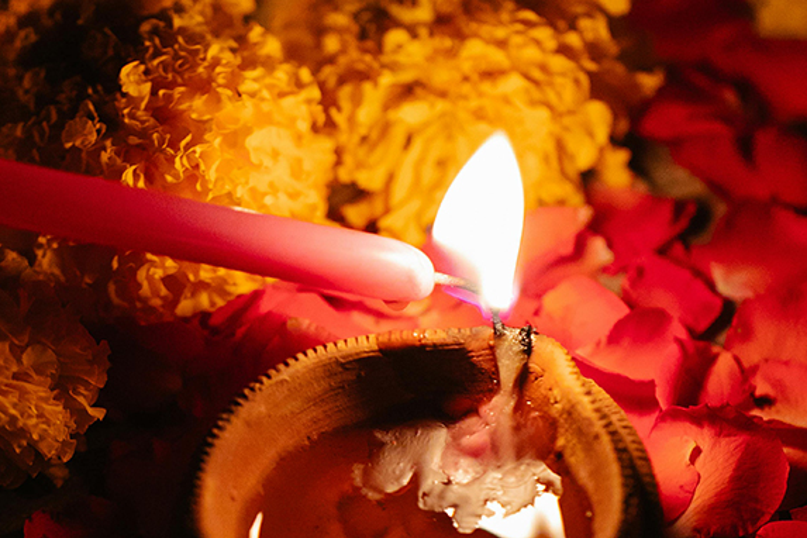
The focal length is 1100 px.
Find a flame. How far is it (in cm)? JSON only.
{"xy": [486, 220], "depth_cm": 17.3}
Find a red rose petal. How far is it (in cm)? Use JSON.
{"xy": [718, 469], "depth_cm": 17.6}
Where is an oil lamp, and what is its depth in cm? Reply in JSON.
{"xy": [431, 493], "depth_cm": 17.0}
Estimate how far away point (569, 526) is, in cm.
16.0
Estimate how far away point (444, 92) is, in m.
0.213
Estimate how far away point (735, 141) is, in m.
0.233
